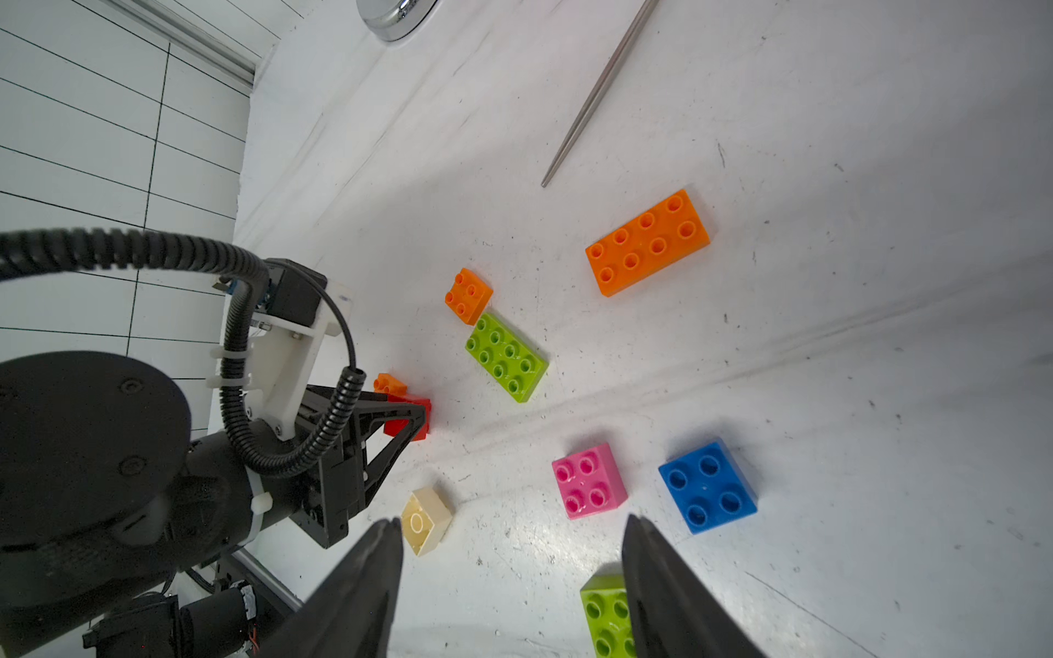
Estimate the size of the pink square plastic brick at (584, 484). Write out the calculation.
Physical size ≈ 3.6 cm
Endpoints: (560, 493), (618, 472)
Apparent size = √((618 − 560)² + (493 − 472)²) = 62 px
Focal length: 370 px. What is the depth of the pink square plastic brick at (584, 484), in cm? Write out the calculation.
Distance = focal length × physical size ÷ apparent size = 370 × 3.6 ÷ 62 = 21.5 cm
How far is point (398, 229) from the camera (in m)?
0.367
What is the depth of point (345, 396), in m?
0.165
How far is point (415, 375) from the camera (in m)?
0.329
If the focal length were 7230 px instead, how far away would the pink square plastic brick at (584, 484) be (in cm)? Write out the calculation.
Distance = focal length × physical size ÷ apparent size = 7230 × 3.6 ÷ 62 = 419.8 cm
